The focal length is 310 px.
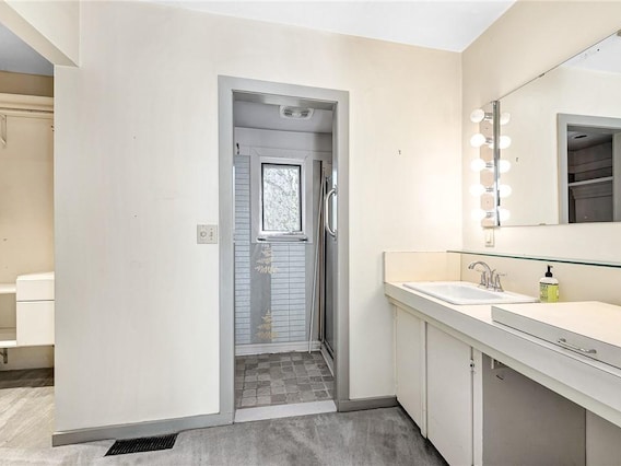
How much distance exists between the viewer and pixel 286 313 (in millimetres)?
3220

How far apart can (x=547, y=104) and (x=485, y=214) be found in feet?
2.22

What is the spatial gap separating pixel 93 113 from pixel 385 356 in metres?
2.31

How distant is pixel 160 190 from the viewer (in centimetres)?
182

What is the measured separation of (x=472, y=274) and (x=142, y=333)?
6.79ft

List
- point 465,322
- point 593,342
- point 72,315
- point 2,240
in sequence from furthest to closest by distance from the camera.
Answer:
point 2,240, point 72,315, point 465,322, point 593,342

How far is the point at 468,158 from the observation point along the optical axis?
215 centimetres

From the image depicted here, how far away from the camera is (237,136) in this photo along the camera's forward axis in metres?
3.13

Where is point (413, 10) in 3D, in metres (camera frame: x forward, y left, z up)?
(1.82, -0.61, 1.30)

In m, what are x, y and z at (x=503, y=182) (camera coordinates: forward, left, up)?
(1.88, -1.17, 0.31)

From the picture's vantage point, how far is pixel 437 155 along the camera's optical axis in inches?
86.1

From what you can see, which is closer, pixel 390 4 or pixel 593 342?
pixel 593 342

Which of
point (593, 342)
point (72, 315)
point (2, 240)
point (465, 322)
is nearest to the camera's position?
point (593, 342)

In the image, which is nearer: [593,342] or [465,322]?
[593,342]

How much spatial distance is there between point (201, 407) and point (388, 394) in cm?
120

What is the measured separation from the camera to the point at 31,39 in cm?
149

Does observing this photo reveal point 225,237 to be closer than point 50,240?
Yes

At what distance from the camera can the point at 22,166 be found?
8.25 ft

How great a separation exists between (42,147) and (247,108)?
167 centimetres

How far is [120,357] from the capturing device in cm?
179

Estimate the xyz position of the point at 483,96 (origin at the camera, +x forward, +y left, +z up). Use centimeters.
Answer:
(202, -113, 89)

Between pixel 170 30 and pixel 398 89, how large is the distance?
1.47 metres

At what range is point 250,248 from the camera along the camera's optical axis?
3161 mm
